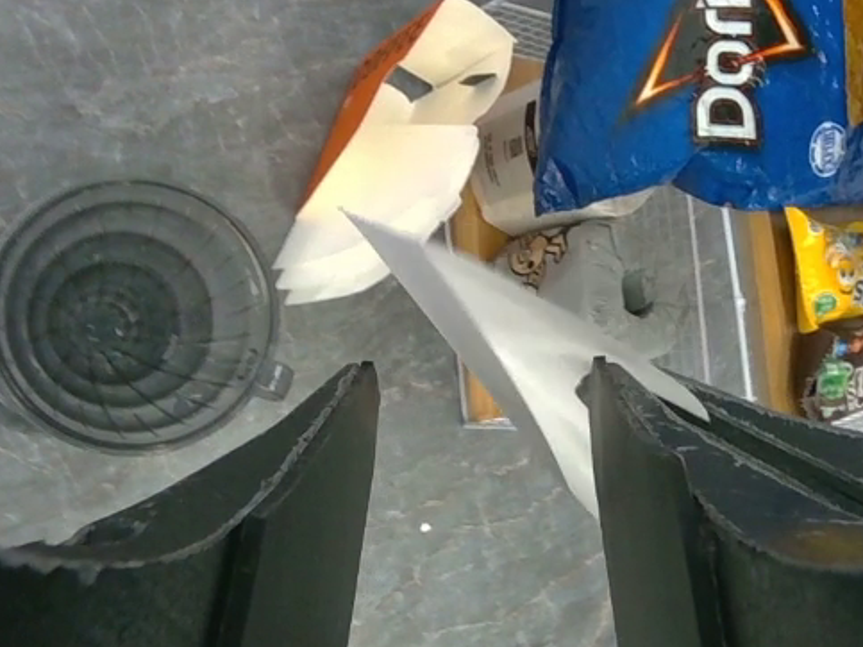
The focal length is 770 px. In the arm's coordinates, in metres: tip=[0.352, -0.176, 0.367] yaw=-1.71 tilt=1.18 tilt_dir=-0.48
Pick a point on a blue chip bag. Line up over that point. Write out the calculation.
Blue chip bag: at (733, 81)
Going straight down, the gripper lands at: (165, 403)
Gap right in the picture: about 0.233 m
Gap up in the picture: about 0.162 m
Picture right, in the arm's axes = (cos(yaw), sin(yaw)) = (cos(-1.71), sin(-1.71)) = (-0.139, -0.990)
Picture up, in the arm's axes = (-sin(yaw), cos(yaw)) = (0.990, -0.139)
Move = gap right * picture right + gap up * picture up = 0.233 * (-0.139, -0.990) + 0.162 * (0.990, -0.139) = (0.128, -0.253) m
New position = tip + move = (0.352, -0.176) + (0.128, -0.253) = (0.480, -0.429) m
Length of the move = sqrt(0.128^2 + (-0.253)^2) = 0.284 m
Lined up already (within 0.02 m)? 0.284 >= 0.02, so no
